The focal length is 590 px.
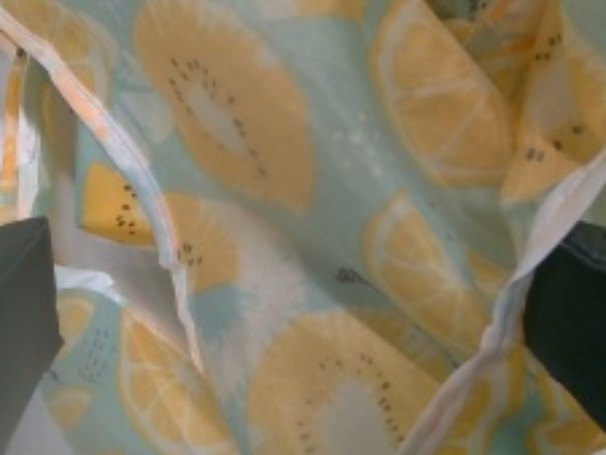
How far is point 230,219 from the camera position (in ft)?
0.354

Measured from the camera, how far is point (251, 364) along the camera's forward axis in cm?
10.8

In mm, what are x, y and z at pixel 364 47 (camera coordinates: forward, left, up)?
(109, -11, 33)

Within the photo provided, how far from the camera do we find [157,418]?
155 millimetres

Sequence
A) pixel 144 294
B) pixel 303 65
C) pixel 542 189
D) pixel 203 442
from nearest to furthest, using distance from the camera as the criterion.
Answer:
pixel 542 189 < pixel 303 65 < pixel 203 442 < pixel 144 294

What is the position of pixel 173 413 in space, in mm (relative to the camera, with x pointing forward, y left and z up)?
(152, 34, -49)

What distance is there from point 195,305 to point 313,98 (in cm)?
4.7

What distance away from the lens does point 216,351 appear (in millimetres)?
114

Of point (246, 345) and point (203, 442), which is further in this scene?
point (203, 442)

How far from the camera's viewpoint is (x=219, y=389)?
0.378 ft

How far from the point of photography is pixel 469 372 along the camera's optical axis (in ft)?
0.300

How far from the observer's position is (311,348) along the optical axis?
101mm

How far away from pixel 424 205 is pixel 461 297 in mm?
20

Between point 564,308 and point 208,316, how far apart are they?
6.2cm

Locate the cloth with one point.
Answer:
[316,181]

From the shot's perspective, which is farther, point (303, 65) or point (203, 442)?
point (203, 442)

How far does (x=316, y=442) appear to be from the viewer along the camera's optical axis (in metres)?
0.098
